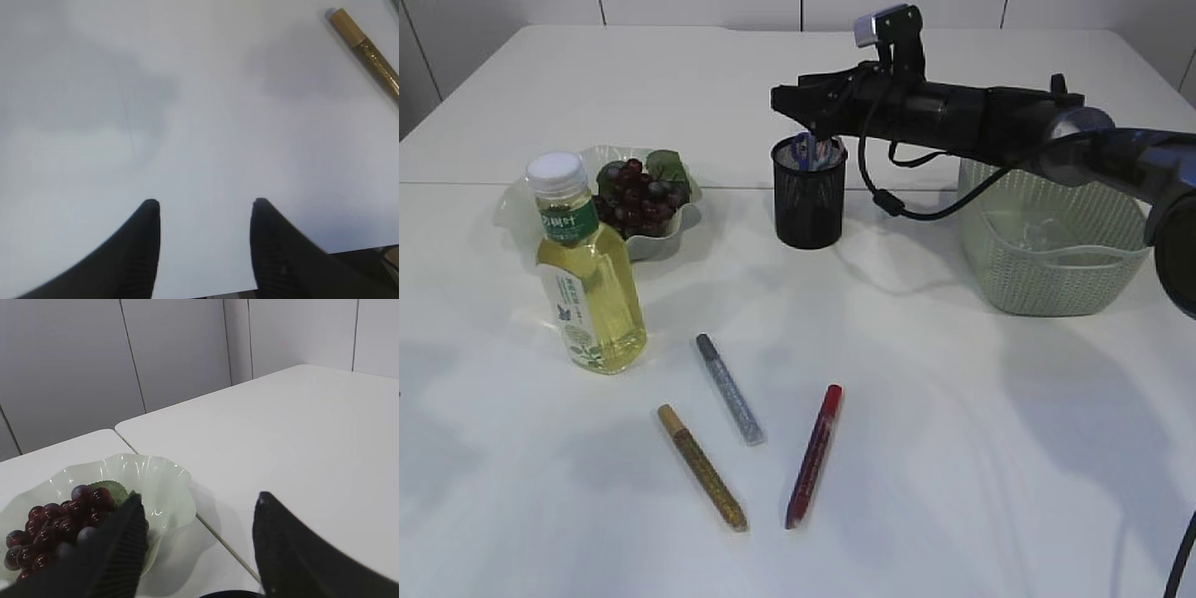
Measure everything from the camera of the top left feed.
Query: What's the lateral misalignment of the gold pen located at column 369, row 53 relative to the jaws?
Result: 13.2 centimeters right
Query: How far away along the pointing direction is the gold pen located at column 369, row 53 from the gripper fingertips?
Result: approx. 15.5 centimeters
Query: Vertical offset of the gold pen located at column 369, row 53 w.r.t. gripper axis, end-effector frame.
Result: 4.8 centimeters up
